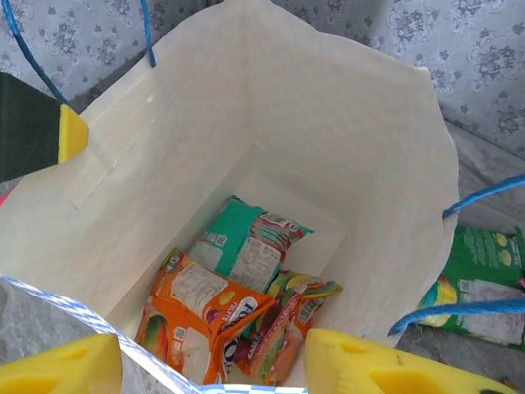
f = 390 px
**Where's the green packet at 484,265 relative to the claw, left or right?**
Right.

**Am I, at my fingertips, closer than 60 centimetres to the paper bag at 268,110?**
Yes.

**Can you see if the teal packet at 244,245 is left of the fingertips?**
No.

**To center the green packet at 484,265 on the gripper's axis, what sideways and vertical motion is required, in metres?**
Right 0.300 metres; down 0.168 metres.

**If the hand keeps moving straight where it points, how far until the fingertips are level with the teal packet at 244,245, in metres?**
0.305 metres.

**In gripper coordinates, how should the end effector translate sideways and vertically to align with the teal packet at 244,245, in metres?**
Right 0.039 metres; down 0.156 metres.

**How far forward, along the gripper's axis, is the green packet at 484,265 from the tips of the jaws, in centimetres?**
28.0 centimetres.

